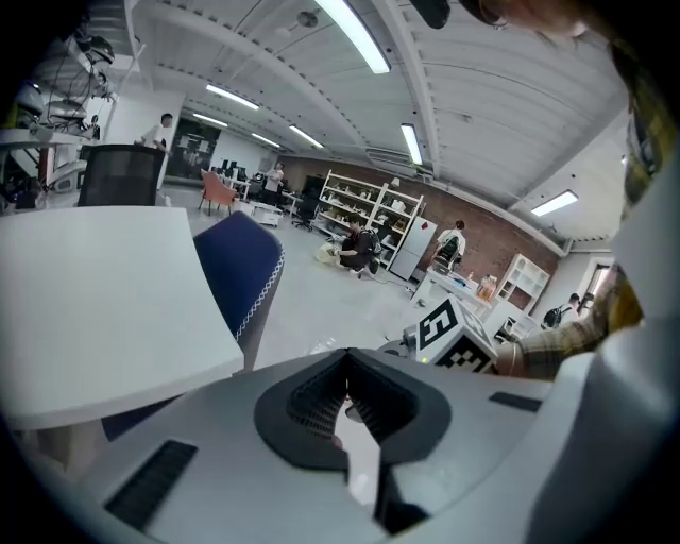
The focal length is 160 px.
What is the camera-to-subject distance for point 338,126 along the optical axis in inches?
124.11

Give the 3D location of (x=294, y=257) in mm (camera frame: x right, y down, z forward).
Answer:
(-756, -214, 2480)

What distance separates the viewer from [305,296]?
65.26 inches

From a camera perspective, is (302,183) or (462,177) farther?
(302,183)

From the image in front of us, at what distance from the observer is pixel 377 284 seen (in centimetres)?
284.7

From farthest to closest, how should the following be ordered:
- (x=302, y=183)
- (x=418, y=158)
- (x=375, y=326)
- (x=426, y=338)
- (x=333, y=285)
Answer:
(x=302, y=183), (x=418, y=158), (x=333, y=285), (x=375, y=326), (x=426, y=338)

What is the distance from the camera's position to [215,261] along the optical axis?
326mm

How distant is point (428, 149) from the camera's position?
2.66 meters

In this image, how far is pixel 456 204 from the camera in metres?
3.43

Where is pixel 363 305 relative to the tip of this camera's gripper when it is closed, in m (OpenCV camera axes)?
(0.259, 0.378, 1.865)

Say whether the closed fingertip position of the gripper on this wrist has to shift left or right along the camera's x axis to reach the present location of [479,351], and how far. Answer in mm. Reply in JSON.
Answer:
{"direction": "right", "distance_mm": 118}

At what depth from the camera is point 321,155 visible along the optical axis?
4.82m

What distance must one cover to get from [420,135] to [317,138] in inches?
128.60

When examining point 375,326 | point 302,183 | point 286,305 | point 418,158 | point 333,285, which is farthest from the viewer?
point 302,183

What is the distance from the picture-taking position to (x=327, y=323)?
55.77 inches

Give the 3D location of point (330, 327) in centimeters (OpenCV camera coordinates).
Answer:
(-10.4, 50.8, 138.8)

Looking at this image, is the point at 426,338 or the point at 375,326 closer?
the point at 426,338

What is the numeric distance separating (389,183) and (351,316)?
12.780ft

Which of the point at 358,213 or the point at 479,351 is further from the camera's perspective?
the point at 358,213

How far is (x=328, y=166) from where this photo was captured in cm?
477.7

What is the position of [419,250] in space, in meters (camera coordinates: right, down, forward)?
(1.829, -0.501, 3.613)

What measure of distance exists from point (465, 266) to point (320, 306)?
3.90 metres

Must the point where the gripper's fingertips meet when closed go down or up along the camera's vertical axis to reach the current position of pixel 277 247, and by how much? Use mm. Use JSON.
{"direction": "up", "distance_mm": 100}

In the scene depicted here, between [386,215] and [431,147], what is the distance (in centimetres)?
195.3

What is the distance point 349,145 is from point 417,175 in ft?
6.65

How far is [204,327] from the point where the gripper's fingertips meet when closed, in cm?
16.2

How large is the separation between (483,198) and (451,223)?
1113mm
